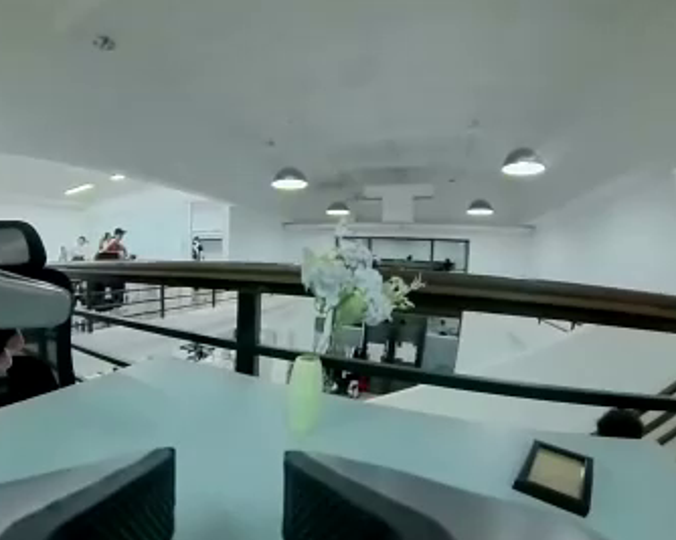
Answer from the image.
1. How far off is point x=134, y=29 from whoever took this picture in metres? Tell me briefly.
The image puts point x=134, y=29 at a depth of 2.06 m.
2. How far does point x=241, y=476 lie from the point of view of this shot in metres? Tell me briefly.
Point x=241, y=476 has a depth from the camera of 0.32 m.
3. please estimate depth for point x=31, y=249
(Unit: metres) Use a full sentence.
In this image, the depth of point x=31, y=249 is roughly 0.56 m.
